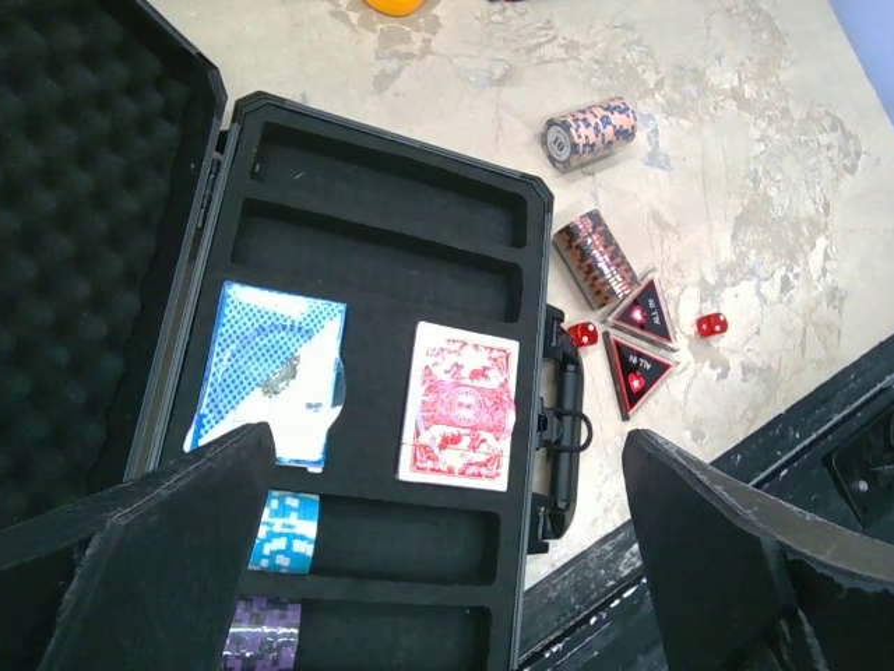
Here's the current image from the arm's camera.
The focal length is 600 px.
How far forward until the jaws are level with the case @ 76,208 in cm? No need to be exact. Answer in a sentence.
The case @ 76,208 is 15cm ahead.

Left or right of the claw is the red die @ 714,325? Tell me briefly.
Looks like right.

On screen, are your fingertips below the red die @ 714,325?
Yes.

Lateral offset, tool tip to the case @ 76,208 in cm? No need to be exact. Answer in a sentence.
It comes to 18cm left.

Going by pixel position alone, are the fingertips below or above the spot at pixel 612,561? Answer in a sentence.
In the frame, the fingertips are above the spot at pixel 612,561.

